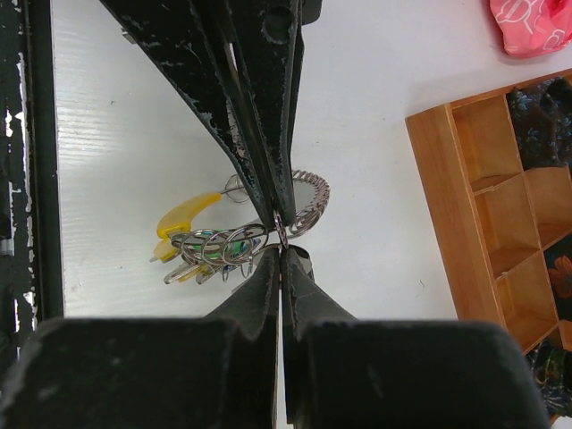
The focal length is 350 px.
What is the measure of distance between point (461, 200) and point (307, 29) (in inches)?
8.07

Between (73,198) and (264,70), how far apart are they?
180 mm

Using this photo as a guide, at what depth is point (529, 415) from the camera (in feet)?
0.10

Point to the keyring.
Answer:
[308,204]

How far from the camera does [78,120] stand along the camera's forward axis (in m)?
0.22

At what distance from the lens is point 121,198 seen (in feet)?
0.76

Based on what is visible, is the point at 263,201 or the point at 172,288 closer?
the point at 263,201

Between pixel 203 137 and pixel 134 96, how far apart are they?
52 mm

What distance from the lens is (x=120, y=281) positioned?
228 millimetres

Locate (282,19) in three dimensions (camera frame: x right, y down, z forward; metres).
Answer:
(-0.001, -0.049, 0.086)

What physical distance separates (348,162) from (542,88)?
0.21 metres

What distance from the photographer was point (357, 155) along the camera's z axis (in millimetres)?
317

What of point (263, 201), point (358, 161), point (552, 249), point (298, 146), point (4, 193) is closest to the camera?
point (263, 201)

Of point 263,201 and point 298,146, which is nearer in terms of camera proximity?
point 263,201

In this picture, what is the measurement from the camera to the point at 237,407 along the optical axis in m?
0.04

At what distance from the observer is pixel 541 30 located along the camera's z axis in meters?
0.40

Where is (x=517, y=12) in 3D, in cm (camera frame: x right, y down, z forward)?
(25.4, -22.3, 38.0)

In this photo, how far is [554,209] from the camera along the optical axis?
0.41 m
